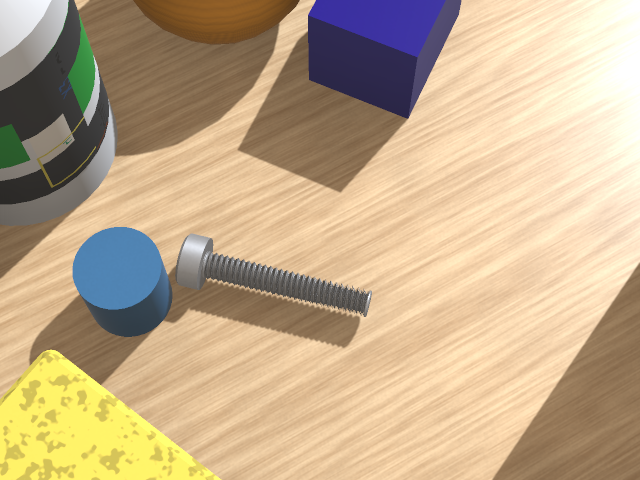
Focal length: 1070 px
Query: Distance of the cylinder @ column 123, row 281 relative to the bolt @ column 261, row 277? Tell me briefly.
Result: Approximately 3.9 centimeters.
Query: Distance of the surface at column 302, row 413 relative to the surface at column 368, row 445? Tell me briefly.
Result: Approximately 2.0 centimeters.
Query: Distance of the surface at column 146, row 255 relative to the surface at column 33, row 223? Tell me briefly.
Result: Approximately 4.9 centimeters.
